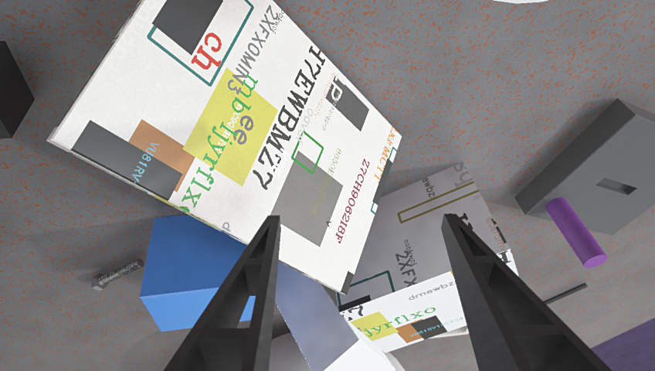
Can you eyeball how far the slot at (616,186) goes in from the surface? about 5 millimetres
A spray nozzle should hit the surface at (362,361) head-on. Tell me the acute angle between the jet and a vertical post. about 22°
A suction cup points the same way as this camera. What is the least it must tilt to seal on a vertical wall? about 44°
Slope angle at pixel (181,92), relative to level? about 53°
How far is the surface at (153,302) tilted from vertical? about 90°
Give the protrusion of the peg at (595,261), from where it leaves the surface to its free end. about 43 millimetres
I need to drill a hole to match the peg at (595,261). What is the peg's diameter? about 13 millimetres
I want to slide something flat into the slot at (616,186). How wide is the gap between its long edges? about 7 millimetres
